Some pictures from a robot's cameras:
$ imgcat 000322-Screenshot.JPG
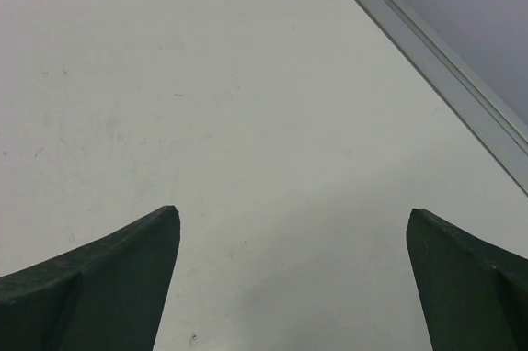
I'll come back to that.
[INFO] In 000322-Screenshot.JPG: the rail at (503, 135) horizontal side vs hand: right
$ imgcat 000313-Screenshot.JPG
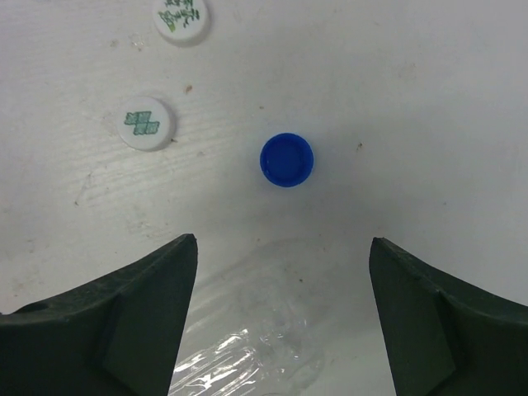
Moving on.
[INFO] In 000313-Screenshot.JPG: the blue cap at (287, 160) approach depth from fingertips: 2.6 inches
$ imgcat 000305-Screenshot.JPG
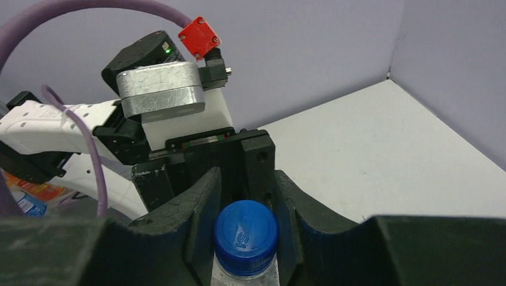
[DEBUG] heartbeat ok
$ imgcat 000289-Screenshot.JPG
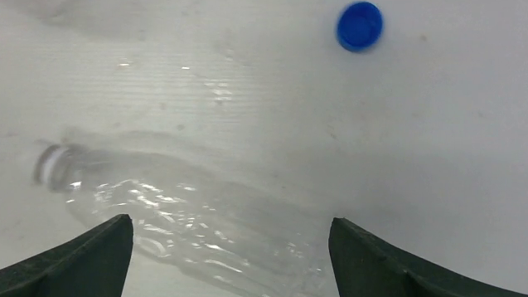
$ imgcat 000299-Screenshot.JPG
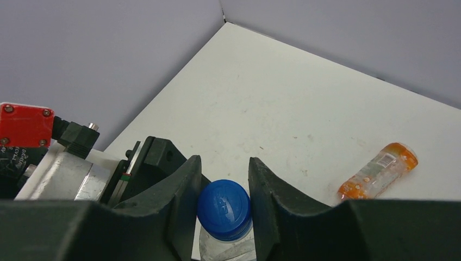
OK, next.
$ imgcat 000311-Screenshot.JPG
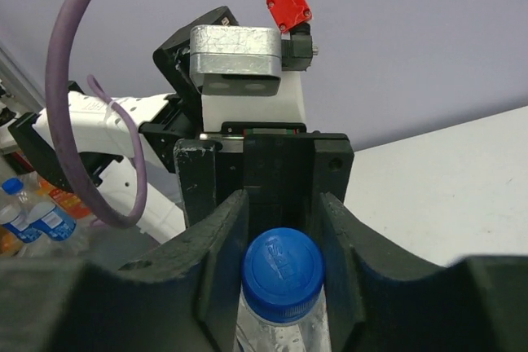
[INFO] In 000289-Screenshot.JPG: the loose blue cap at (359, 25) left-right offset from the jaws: 3.4 inches right
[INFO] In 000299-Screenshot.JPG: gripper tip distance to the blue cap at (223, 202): 1.5 inches
